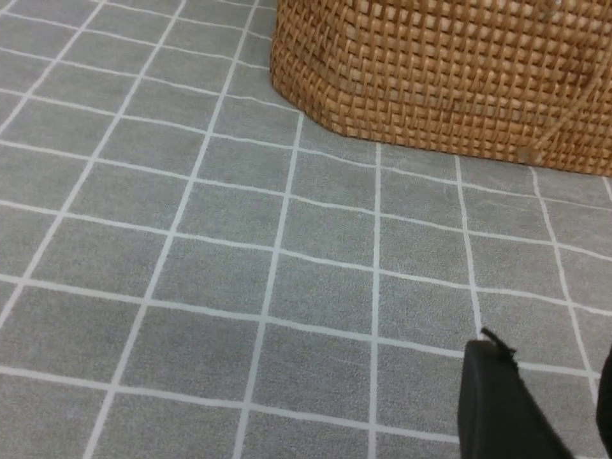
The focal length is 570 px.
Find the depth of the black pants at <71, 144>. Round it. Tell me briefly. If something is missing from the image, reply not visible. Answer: not visible
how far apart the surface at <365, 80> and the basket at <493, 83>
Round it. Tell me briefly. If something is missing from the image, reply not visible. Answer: I'd say 3 in.
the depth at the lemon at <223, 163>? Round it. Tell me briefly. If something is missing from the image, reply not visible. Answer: not visible
